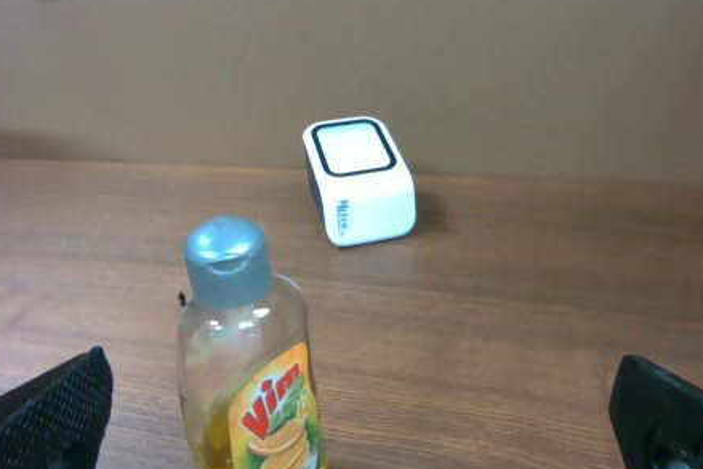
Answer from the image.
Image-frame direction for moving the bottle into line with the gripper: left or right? right
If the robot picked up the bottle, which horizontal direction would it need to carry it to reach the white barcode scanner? right
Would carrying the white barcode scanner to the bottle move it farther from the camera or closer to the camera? closer
